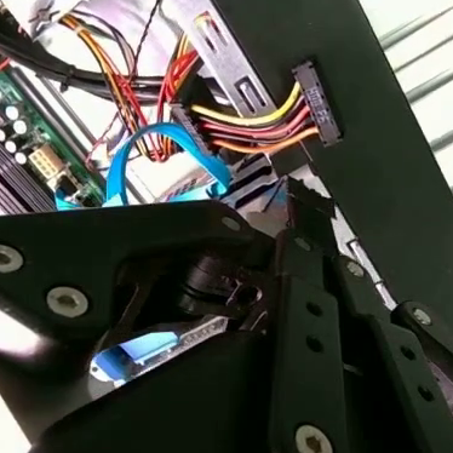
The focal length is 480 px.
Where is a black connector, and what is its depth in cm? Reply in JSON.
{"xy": [316, 99], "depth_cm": 13.8}
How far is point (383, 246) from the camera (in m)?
0.179
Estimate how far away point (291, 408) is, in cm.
6.7
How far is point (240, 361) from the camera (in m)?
0.082
